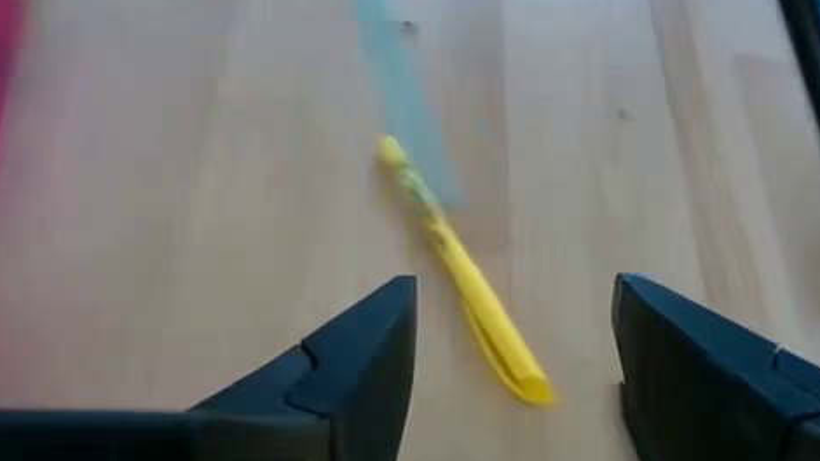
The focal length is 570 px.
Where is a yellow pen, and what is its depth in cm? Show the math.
Location: (501, 343)
Opposite edges: (379, 146), (539, 404)
Span in pixels = √((539 - 379)² + (404 - 146)²) = 304 px
Actual span ≈ 13.6 cm
Depth = focal length · actual span / span in pixels = 570 · 13.6 / 304 = 25.5 cm
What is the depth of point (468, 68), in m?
0.298
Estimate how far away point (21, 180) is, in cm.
23.7
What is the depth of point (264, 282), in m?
0.240
